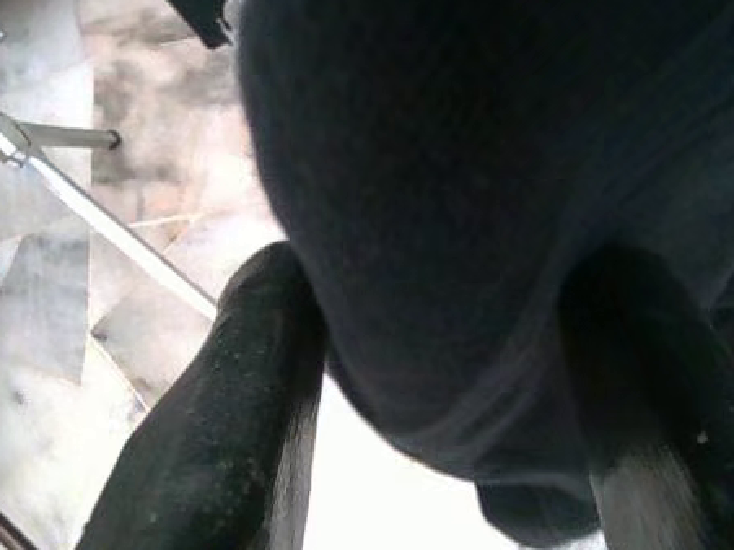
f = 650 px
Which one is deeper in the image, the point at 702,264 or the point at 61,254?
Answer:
The point at 61,254
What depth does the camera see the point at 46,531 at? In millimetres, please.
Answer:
Approx. 885 mm
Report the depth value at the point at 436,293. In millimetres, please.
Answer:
Approx. 65 mm
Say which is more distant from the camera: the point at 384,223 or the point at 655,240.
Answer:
The point at 655,240
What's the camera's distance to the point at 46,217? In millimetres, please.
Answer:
Approx. 1078 mm
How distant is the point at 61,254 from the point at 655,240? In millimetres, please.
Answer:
Approx. 1084 mm
